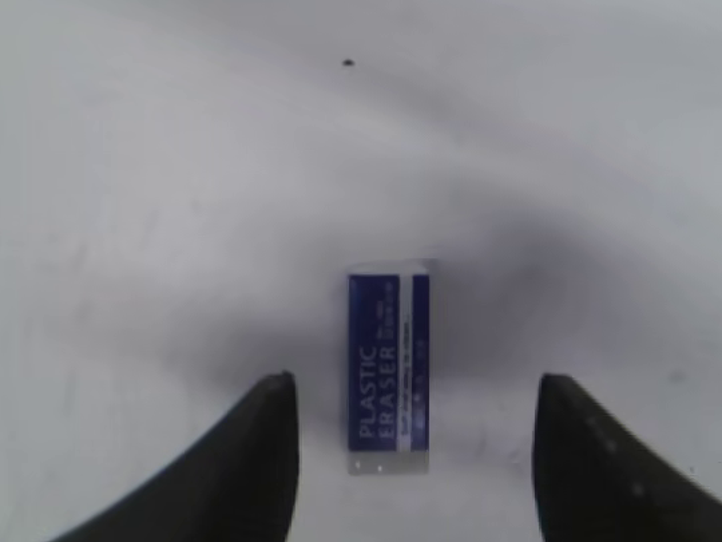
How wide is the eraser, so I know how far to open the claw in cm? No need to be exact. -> About 2 cm
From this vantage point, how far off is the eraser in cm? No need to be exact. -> About 15 cm
